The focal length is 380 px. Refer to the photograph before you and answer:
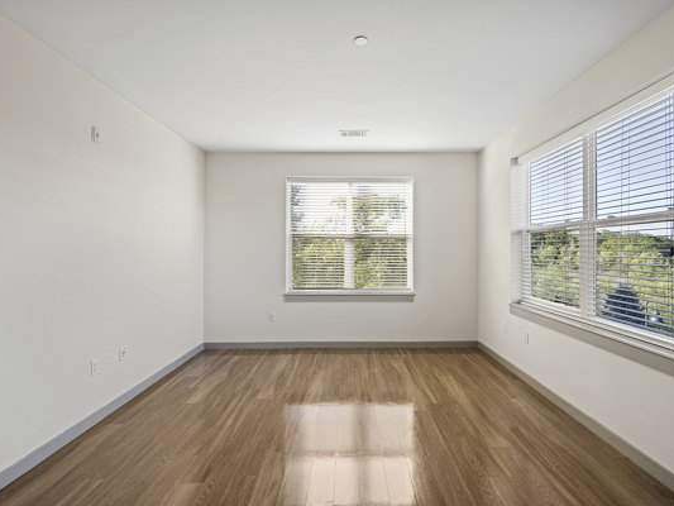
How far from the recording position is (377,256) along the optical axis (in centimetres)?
506

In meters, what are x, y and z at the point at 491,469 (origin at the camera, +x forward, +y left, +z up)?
(2.21, -0.92, -1.29)

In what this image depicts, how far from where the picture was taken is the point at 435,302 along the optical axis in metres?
5.00

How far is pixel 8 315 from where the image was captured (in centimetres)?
221

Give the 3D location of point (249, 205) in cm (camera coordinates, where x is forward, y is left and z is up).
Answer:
(505, 115, 63)

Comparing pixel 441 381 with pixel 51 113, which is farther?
pixel 441 381

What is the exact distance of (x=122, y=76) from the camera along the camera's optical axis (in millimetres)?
2898

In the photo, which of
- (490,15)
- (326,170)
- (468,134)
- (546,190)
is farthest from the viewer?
(326,170)

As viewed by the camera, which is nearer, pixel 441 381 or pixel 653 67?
pixel 653 67

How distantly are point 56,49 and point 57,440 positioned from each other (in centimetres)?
255

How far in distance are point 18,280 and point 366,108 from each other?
282cm

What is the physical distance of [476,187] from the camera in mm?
4996

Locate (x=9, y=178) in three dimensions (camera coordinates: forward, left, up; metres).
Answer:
(2.22, 1.86, 0.42)

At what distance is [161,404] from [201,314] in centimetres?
180

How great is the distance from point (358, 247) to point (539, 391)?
8.76 feet

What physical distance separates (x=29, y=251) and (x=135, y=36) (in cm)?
146

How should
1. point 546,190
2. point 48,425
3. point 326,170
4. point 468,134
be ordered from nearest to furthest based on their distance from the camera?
1. point 48,425
2. point 546,190
3. point 468,134
4. point 326,170

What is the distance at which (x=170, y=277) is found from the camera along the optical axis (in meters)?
4.15

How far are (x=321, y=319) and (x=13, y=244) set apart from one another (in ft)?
11.1

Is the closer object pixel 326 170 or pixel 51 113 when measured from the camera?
pixel 51 113

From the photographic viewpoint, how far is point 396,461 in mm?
2321

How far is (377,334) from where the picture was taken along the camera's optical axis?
5014 millimetres

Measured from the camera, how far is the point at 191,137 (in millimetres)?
4413
